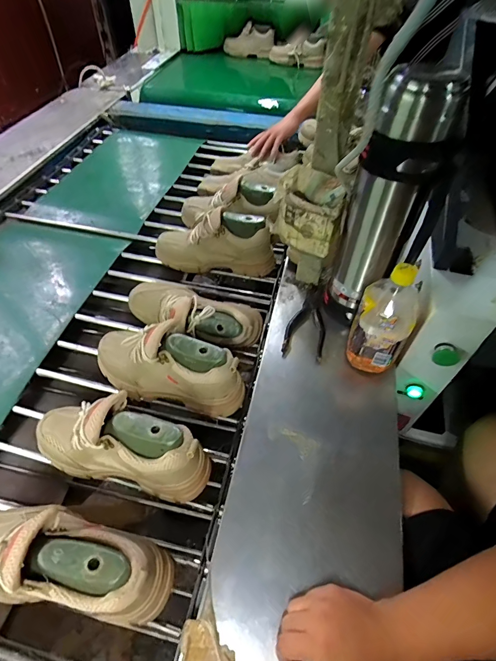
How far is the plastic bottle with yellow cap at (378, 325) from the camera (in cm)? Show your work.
Opposite edges: (407, 263), (364, 372)
Actual size across the line of sight ≈ 18.6 cm
Apparent size = √((407 - 364)² + (372 - 263)²) = 117 px
Focal length ≈ 350 px
Distance = focal length · actual size / apparent size = 350 · 18.6 / 117 = 55.6 cm
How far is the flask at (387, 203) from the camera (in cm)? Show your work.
Opposite edges: (432, 64), (350, 319)
Actual size across the line of sight ≈ 41.4 cm
Apparent size = √((432 - 350)² + (319 - 64)²) = 268 px
Distance = focal length · actual size / apparent size = 350 · 41.4 / 268 = 54.1 cm
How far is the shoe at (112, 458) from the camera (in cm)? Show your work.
Opposite edges: (37, 424), (211, 468)
Actual size across the line of sight ≈ 25.6 cm
Apparent size = √((211 - 37)² + (468 - 424)²) = 179 px
Distance = focal length · actual size / apparent size = 350 · 25.6 / 179 = 50.1 cm
